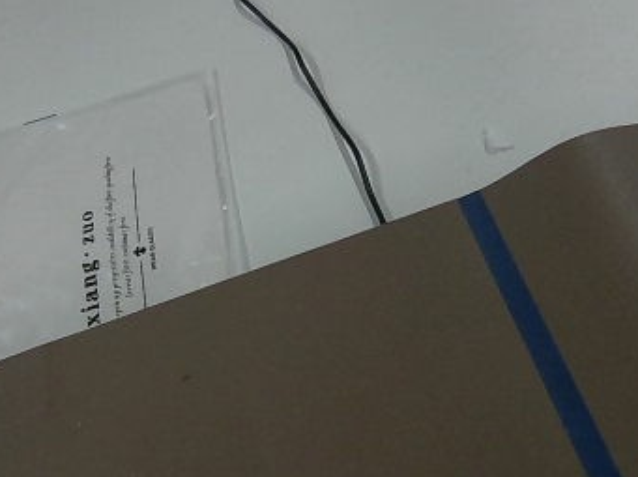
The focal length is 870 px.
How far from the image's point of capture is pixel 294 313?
0.353m

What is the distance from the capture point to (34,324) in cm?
50.8

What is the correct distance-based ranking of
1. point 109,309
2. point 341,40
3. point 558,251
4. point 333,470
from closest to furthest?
point 333,470 → point 558,251 → point 109,309 → point 341,40

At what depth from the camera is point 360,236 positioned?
0.367m

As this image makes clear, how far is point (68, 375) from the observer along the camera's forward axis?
36.1 cm

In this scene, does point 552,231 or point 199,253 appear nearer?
point 552,231

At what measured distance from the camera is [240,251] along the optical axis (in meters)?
0.506

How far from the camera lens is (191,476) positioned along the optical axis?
1.063 ft

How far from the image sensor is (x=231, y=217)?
0.522 metres

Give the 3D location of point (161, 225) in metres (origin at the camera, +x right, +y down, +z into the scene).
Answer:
(-0.095, -0.008, 0.530)

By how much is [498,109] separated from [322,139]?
0.355 feet

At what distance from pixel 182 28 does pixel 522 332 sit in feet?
1.302

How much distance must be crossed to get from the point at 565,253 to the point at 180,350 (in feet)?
0.522

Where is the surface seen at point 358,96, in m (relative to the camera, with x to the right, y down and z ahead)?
(0.025, -0.090, 0.557)

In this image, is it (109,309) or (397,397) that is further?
(109,309)

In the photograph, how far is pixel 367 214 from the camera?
19.78 inches

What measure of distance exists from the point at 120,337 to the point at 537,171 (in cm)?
18.7

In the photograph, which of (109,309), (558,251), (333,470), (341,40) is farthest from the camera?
(341,40)

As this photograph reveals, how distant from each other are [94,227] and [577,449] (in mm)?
344

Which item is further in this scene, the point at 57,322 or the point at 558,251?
the point at 57,322

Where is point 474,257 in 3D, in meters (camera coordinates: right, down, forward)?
(0.062, 0.008, 0.349)

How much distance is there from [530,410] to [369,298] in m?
0.078

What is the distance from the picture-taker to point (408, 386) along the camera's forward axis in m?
0.324
